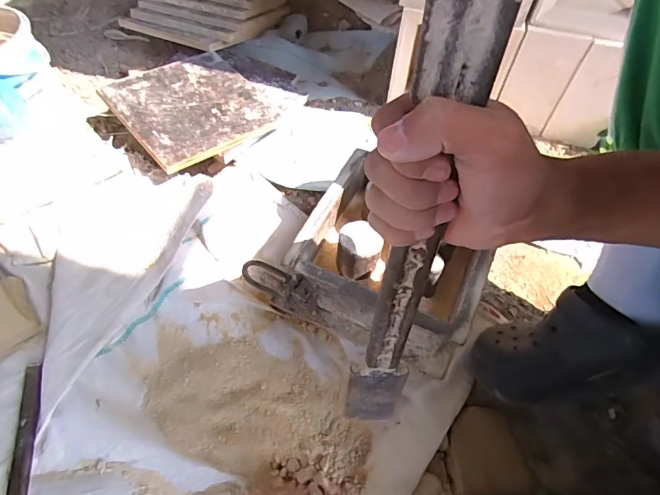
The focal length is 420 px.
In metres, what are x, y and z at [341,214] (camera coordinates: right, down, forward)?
(0.017, -0.048, 0.627)

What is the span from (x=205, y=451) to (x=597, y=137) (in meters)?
0.847

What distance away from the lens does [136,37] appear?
3.039 feet

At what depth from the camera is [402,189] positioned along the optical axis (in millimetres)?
214

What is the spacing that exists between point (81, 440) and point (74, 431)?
13 millimetres

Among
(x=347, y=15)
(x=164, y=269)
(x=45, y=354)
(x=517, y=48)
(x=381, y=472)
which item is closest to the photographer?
(x=381, y=472)

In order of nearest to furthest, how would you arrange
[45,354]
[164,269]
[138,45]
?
[45,354] < [164,269] < [138,45]

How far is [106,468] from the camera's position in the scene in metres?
0.485

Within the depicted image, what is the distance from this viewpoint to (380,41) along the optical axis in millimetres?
999

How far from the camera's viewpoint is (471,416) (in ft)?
1.726

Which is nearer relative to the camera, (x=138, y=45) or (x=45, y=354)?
(x=45, y=354)

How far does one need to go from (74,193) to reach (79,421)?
367 millimetres

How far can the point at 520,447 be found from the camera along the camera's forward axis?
511 millimetres

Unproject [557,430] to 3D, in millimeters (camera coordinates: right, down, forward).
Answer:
(284, 229, 527)

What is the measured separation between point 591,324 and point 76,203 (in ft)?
2.468

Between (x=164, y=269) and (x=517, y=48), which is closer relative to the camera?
(x=164, y=269)

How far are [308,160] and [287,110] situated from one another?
11.6 cm

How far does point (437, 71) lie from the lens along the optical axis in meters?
0.180

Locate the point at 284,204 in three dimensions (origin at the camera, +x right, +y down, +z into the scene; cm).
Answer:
(-7.7, -7.3, 71.8)

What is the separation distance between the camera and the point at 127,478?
0.475 m

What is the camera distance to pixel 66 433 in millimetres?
489

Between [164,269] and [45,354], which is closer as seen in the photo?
[45,354]

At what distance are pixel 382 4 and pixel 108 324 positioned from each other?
958 millimetres
